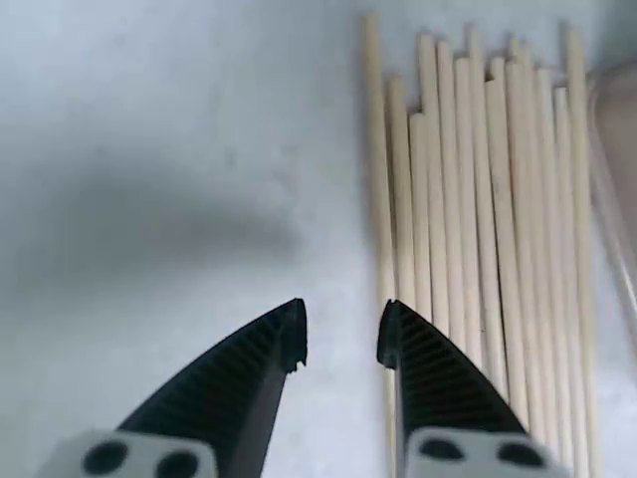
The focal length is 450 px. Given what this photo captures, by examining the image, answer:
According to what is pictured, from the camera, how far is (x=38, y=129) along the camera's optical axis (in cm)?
13.5

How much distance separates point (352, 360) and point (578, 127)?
0.383 ft

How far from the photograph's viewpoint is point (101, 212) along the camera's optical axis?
14.0 cm

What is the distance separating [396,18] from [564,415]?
6.22 inches

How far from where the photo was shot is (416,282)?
161 millimetres

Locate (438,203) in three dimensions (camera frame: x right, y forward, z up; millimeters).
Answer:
(39, 159, 13)

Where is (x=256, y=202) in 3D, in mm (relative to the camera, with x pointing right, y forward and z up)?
(-24, 148, 12)

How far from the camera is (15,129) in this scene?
0.438 ft

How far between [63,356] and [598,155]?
7.56 inches

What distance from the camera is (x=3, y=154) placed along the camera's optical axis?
133 millimetres

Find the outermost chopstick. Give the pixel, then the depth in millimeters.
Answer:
(478, 198), 162 millimeters

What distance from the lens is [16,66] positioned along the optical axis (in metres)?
0.13

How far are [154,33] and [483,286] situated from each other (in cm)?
13.9

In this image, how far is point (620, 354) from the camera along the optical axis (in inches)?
6.93

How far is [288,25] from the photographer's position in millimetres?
147
